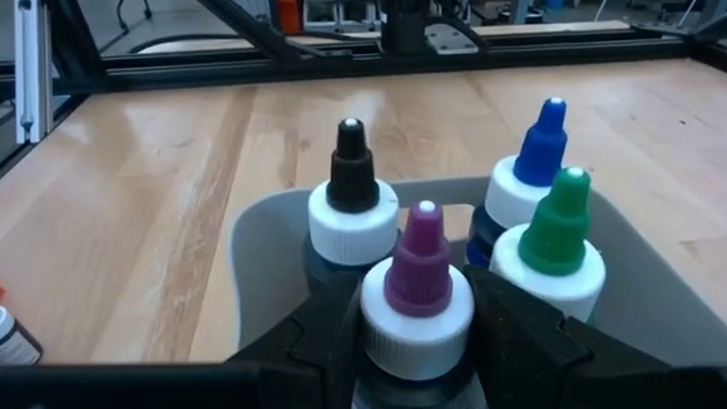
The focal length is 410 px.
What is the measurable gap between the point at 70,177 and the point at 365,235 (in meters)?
0.264

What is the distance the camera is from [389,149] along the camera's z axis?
298 millimetres

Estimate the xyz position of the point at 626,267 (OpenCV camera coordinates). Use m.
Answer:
(0.089, 0.021, 0.134)

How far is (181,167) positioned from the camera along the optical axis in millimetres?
286

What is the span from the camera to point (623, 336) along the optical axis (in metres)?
0.135

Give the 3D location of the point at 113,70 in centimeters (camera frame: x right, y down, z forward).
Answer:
(-25.7, -13.7, 42.3)

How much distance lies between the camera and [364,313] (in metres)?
0.086

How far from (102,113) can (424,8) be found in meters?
0.337

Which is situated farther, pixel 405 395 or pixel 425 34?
pixel 425 34

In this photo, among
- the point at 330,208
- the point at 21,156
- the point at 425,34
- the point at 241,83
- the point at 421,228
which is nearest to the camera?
the point at 421,228

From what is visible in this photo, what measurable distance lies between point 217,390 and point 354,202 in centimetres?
7.8

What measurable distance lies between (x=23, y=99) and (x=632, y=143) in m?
0.501

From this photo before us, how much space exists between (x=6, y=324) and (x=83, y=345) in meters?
0.030

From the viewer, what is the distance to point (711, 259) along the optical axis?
211mm

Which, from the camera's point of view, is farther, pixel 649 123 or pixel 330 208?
pixel 649 123

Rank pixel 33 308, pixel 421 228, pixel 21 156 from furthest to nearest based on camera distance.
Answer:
pixel 21 156, pixel 33 308, pixel 421 228

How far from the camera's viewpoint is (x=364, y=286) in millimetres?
90

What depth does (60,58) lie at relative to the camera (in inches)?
16.50

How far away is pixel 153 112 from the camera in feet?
1.149

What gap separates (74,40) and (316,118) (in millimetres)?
286

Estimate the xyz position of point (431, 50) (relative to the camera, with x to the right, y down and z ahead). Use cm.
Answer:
(7.4, -16.7, 44.3)

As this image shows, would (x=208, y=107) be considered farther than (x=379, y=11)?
No

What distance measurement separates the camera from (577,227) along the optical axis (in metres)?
0.091
